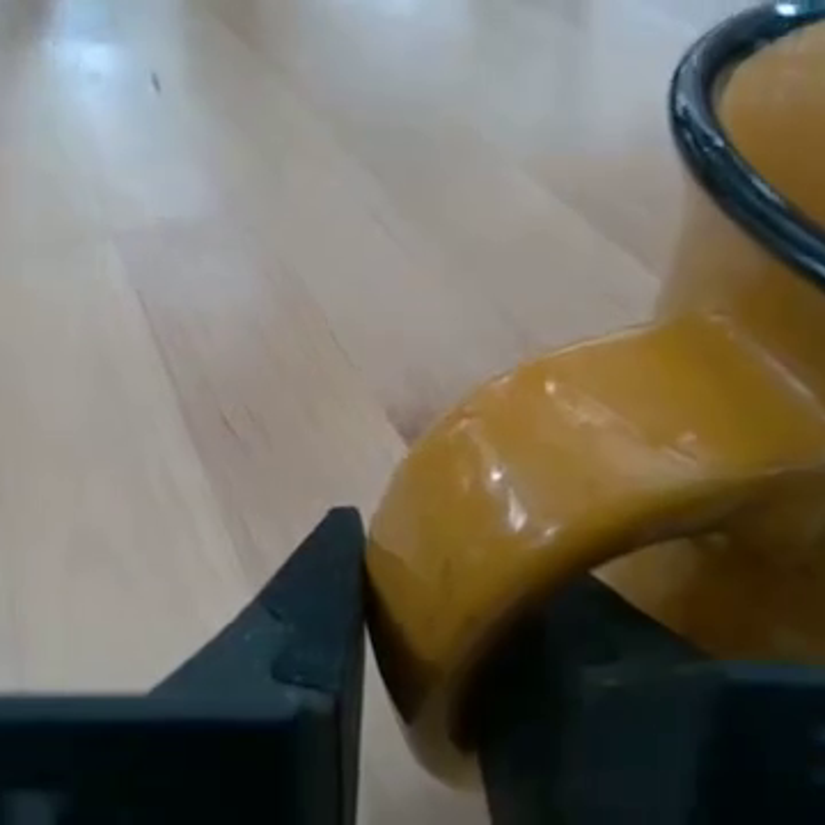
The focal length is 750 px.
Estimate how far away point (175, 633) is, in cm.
15.1
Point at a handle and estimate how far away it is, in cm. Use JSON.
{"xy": [647, 438], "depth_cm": 7.2}
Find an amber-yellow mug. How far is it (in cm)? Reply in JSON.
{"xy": [780, 457], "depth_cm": 7.0}
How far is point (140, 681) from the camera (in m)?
0.144
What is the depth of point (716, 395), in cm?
7.5
